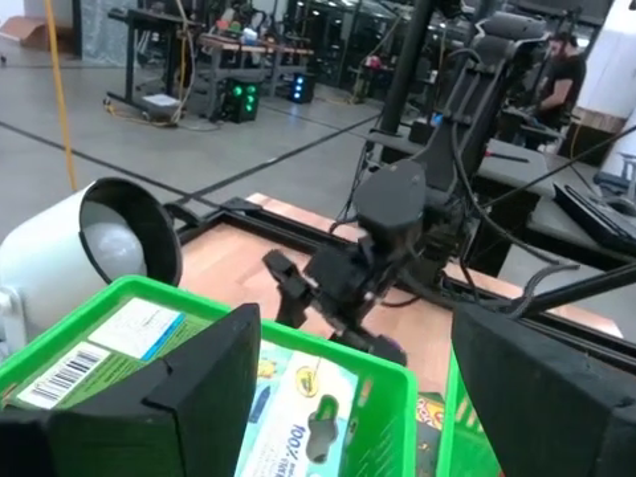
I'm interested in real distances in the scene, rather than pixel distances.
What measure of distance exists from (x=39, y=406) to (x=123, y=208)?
0.883ft

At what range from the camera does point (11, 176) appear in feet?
8.327

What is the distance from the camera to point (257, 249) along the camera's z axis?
704mm

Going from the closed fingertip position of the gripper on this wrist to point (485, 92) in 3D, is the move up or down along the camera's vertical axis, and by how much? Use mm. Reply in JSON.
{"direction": "up", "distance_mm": 180}

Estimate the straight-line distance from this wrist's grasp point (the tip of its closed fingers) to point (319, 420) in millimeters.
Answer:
76

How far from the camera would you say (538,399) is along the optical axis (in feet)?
0.236

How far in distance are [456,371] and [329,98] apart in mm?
6691

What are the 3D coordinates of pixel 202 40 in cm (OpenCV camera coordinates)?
(-118.6, -202.8, 439.4)

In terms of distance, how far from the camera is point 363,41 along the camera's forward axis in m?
5.769

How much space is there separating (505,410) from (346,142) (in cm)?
521.4

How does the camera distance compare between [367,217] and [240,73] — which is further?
[240,73]

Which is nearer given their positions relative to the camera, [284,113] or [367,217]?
[367,217]

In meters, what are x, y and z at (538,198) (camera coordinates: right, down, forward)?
(0.507, -0.093, 0.981)

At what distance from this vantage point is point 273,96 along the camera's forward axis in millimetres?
6246

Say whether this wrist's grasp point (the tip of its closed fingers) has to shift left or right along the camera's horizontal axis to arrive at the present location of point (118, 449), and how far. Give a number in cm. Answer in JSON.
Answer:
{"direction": "left", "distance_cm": 3.1}

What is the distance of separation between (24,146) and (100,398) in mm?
3600

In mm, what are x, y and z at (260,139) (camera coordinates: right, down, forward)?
(-591, -1012, 4418)

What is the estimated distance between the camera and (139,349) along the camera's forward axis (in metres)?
0.174

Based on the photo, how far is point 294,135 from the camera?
192.52 inches

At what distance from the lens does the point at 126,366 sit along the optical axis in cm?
16.5

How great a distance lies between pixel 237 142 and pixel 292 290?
155.97 inches

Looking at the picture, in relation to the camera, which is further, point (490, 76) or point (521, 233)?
point (521, 233)

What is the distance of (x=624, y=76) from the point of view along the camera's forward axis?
4887mm

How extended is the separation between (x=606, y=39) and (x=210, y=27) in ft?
14.638

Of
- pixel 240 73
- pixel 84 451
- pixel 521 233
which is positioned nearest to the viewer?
pixel 84 451

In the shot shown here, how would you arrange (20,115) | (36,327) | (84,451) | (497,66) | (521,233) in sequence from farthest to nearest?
1. (20,115)
2. (521,233)
3. (497,66)
4. (36,327)
5. (84,451)

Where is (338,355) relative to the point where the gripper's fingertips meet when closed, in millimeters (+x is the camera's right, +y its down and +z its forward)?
(-1, 35, 92)
